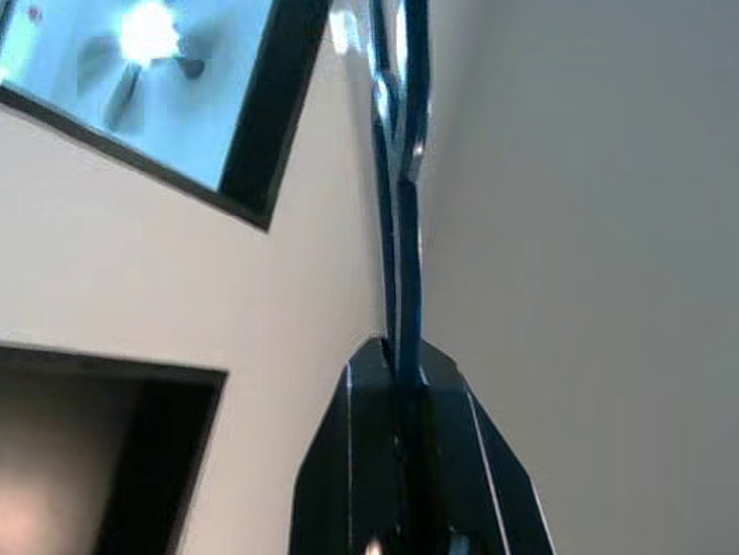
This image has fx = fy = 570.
Q1. Say whether the spot at pixel (338, 397) is located less than 100 millimetres from the camera that shot this.
[A] Yes
[B] No
A1. A

Q2. How far is the spot at pixel (418, 447) from me, looking through this camera?
[A] 49 millimetres
[B] 116 millimetres
[C] 76 millimetres
A2. C

Q3. Along the viewing direction, how far away is the spot at pixel (338, 407)?
[A] 56 millimetres
[B] 81 millimetres
A3. B

Q4. What distance separates the spot at pixel (473, 481) from the camera?
[A] 46 millimetres
[B] 70 millimetres
A4. B

Q5. What's the camera depth reading for the spot at pixel (471, 453)?
[A] 74 millimetres
[B] 49 millimetres
A5. A

Q6. How far off is the spot at pixel (455, 492) from whoever took this picture?
[A] 97 millimetres
[B] 69 millimetres
A6. B

Q7. Tell me the distance between the spot at pixel (446, 367) and the spot at pixel (338, 407).
[A] 18 millimetres
[B] 72 millimetres
[C] 36 millimetres
A7. A

Q8. What distance separates the spot at pixel (446, 367) from the camera?
[A] 18 millimetres
[B] 187 millimetres
[C] 40 millimetres
[D] 87 millimetres
A8. D

